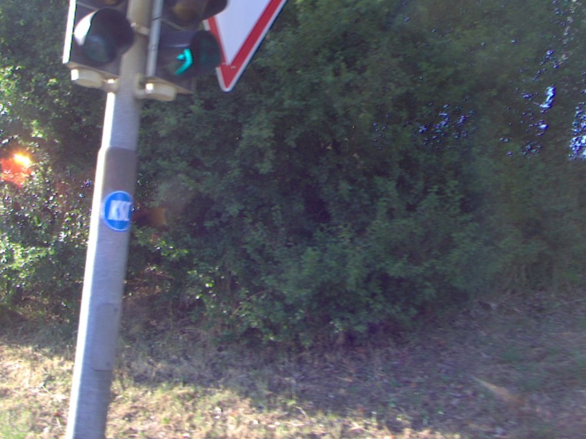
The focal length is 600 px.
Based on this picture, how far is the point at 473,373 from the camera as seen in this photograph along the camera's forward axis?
16.1 feet

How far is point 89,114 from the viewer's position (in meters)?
6.39

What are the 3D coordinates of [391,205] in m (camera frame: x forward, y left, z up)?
(5.51, -0.86, 0.11)

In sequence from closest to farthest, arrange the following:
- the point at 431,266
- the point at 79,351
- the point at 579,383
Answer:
the point at 579,383, the point at 431,266, the point at 79,351

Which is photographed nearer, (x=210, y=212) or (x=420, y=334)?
(x=420, y=334)

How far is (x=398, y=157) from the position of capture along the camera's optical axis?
5714 millimetres

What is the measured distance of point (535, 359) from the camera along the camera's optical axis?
16.5ft

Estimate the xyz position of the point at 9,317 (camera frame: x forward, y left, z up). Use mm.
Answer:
(7007, 3439, -1130)

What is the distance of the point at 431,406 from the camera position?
448 centimetres

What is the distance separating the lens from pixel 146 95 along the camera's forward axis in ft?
9.95

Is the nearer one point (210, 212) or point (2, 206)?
point (210, 212)

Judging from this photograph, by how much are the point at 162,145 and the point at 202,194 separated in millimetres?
1062

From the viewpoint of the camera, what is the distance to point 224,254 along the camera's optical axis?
5994mm

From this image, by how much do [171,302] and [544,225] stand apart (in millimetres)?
4112

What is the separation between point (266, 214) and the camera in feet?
19.3

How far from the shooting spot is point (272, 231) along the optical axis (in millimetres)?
6366

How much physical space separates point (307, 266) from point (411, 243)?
1.11m

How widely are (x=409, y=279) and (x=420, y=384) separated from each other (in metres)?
0.90

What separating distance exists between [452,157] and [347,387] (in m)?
2.45

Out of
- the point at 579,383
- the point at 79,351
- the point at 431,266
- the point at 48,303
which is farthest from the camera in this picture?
the point at 48,303

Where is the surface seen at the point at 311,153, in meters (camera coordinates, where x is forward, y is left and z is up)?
(6.35, -0.18, 0.64)

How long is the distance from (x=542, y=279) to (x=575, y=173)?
1.18 meters

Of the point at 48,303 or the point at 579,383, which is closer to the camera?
the point at 579,383
